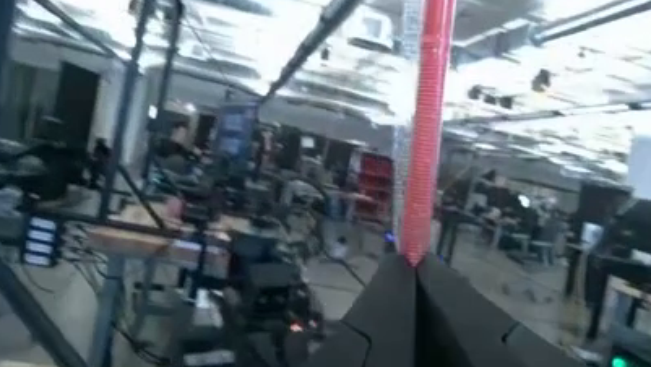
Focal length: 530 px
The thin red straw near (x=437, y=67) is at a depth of 0.11 m.
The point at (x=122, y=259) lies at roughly 1.78 m from the camera.
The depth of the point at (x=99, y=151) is 2.35 m.
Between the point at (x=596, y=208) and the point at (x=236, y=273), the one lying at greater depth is the point at (x=596, y=208).
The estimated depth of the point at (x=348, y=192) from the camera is 4.57 m.
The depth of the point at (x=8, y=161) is 1.79 m.
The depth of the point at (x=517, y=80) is 4.51 m.
